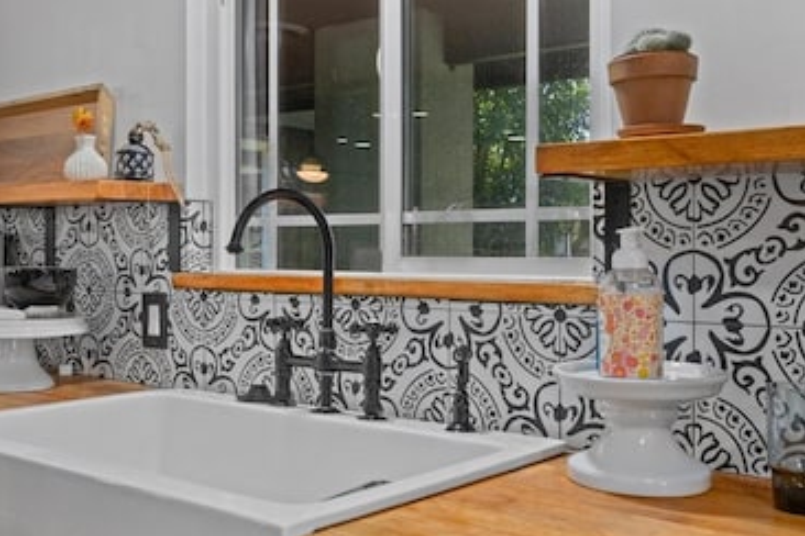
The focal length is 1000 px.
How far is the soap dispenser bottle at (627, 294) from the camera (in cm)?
137.3
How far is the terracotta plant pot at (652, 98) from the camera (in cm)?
136.8
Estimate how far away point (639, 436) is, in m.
1.36
